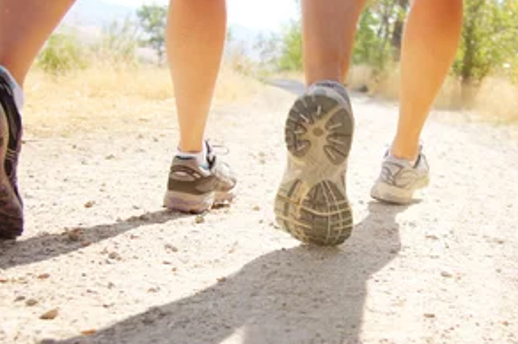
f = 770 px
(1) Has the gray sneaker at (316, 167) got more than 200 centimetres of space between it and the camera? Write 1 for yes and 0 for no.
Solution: 0
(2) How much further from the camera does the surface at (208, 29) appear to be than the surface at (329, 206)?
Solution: approx. 33 centimetres
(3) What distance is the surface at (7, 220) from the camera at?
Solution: approx. 122 centimetres
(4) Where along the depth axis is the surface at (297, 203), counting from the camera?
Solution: approx. 121 centimetres
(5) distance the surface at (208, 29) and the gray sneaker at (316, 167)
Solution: approx. 54 centimetres
